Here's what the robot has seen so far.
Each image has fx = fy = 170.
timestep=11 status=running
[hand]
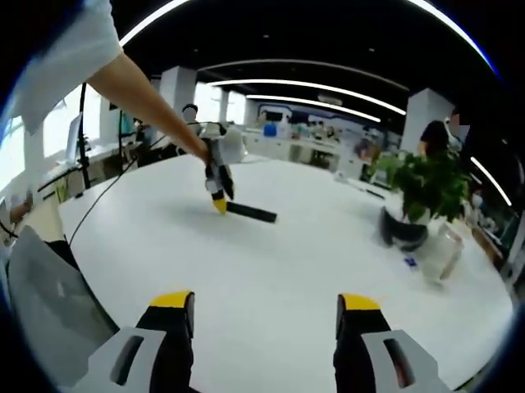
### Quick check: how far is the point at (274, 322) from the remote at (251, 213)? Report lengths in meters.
0.288

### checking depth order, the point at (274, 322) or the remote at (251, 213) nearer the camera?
point at (274, 322)

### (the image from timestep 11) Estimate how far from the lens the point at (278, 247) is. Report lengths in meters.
0.357

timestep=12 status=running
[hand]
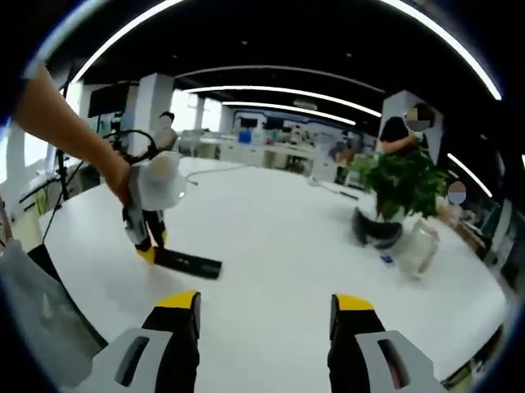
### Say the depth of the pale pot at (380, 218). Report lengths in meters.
0.478

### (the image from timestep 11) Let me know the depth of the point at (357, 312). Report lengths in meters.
0.076

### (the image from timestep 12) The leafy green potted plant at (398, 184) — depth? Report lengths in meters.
0.374

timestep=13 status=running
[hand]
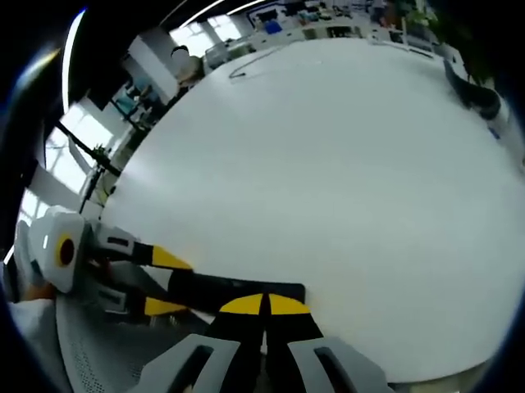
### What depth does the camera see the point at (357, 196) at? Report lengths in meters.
0.149

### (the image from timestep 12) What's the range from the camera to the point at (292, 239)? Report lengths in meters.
0.428

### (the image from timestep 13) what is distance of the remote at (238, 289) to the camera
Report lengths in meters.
0.138

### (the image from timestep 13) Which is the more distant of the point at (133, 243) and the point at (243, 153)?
point at (243, 153)

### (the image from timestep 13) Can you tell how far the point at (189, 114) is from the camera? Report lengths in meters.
0.462

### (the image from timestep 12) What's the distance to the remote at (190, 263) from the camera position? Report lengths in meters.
0.286

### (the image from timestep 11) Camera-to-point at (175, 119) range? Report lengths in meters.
0.280

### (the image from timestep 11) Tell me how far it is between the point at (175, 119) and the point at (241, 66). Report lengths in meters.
4.105

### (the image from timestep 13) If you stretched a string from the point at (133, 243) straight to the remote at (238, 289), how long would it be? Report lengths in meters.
0.123

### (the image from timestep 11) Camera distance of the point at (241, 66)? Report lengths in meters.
2.909

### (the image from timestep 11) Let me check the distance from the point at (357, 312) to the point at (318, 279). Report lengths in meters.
0.222

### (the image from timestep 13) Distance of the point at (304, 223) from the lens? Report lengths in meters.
0.159

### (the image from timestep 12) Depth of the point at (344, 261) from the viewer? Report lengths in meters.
0.370

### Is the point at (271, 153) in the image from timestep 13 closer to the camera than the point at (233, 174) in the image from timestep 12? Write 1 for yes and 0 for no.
1

